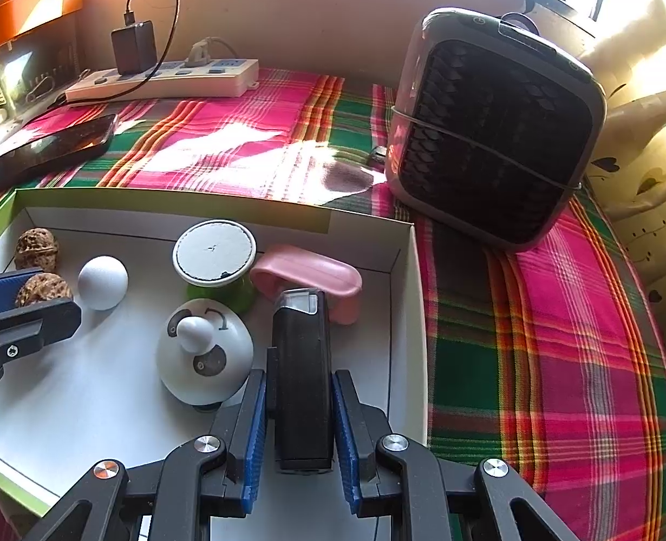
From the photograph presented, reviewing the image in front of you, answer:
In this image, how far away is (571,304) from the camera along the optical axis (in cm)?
18.7

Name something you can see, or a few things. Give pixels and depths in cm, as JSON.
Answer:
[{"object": "white domed toy", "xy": [204, 353], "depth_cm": 10.9}, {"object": "small grilled desktop fan", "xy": [494, 131], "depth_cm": 14.8}, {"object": "pink oblong case", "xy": [307, 277], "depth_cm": 13.3}]

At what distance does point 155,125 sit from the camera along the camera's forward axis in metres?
0.254

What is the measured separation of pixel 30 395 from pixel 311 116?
0.303 meters

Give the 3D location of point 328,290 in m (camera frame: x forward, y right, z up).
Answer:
(0.130, -0.002, -0.008)

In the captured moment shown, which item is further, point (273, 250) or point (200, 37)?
point (200, 37)

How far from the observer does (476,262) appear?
19.2cm

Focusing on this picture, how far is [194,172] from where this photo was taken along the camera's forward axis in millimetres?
210

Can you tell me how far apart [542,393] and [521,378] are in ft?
0.055

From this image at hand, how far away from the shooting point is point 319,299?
0.125 metres

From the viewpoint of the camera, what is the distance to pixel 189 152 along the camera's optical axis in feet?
0.736

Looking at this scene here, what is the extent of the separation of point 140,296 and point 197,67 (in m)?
0.298

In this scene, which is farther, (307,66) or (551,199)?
(307,66)

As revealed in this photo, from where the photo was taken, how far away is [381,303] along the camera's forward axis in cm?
15.9

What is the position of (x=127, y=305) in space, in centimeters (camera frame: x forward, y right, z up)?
(13.8, -9.8, -1.5)

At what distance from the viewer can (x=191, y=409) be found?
11.4 cm

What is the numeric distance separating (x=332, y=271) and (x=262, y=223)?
4.3 centimetres

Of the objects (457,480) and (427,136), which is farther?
(427,136)
